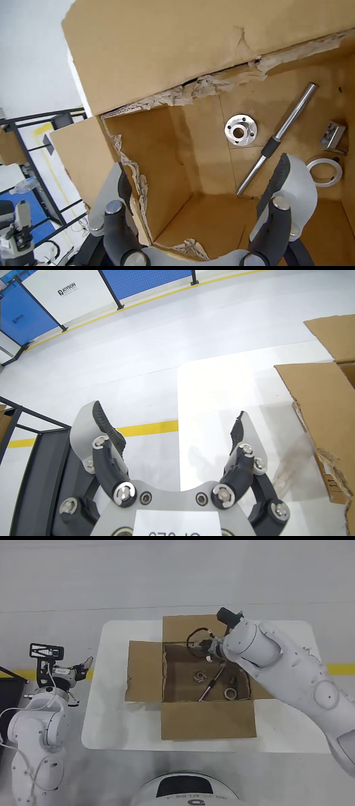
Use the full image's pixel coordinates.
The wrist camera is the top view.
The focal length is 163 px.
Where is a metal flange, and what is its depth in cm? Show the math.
Location: (241, 130)
Opposite edges: (229, 118), (252, 142)
Apparent size = sqrt((252 - 229)^2 + (142 - 118)^2) = 33 px
Physical size ≈ 5.7 cm
Distance from the camera = focal length * physical size / apparent size = 163 * 5.7 / 33 = 28.2 cm
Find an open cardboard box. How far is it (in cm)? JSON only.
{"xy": [157, 42], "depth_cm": 13.7}
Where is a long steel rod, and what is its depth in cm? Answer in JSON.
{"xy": [281, 134], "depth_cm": 25.0}
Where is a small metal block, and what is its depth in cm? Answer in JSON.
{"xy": [333, 134], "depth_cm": 20.9}
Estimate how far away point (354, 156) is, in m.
0.185
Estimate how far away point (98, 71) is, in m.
0.180
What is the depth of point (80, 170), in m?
0.268
